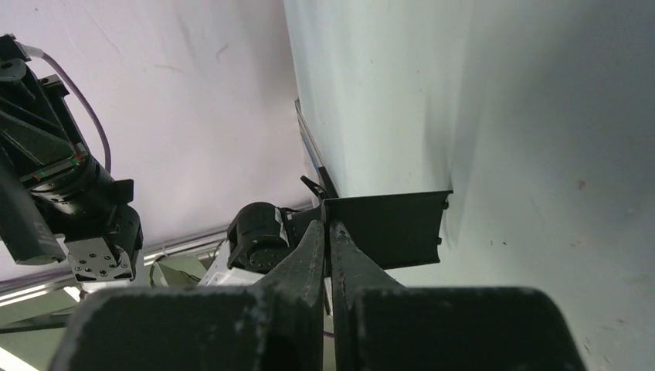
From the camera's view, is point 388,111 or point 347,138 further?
point 347,138

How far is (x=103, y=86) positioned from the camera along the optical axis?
0.559m

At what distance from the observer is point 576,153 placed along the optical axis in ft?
0.281

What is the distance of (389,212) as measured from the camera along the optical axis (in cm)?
15.1

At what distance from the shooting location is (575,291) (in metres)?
0.097

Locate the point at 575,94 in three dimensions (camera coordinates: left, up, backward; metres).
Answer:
(-0.061, 0.023, -0.082)

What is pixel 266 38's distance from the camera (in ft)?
1.918

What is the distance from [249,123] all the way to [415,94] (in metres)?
0.558

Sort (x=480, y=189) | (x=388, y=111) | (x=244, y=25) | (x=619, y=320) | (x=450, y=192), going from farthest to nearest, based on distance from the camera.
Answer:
1. (x=244, y=25)
2. (x=388, y=111)
3. (x=450, y=192)
4. (x=480, y=189)
5. (x=619, y=320)

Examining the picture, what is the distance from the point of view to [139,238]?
1.343 ft

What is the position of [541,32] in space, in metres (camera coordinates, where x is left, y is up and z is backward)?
(-0.056, 0.041, -0.087)

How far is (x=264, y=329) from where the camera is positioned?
31mm

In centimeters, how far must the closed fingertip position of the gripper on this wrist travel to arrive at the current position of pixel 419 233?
4.4

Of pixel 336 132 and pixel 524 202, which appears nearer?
pixel 524 202

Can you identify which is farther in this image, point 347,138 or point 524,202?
point 347,138

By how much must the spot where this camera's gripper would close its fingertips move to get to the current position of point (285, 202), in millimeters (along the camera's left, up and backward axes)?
(111, -21, -684)

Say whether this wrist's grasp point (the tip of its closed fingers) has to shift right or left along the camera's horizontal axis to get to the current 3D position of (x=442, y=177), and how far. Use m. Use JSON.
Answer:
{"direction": "right", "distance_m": 0.054}

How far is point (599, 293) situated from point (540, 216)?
2.5 centimetres

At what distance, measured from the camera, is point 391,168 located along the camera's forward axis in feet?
0.740

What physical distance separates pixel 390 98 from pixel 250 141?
1.794 feet

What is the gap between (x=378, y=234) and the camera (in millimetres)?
154

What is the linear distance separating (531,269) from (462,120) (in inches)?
2.37

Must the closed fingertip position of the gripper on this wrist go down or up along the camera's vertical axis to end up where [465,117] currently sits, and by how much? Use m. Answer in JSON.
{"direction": "up", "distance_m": 0.044}

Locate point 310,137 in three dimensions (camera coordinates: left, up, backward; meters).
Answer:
(0.034, 0.086, -0.585)

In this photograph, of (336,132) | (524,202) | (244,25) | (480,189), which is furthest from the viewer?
(244,25)

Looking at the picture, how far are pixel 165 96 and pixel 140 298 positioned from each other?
0.654 m

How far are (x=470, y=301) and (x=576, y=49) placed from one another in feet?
0.256
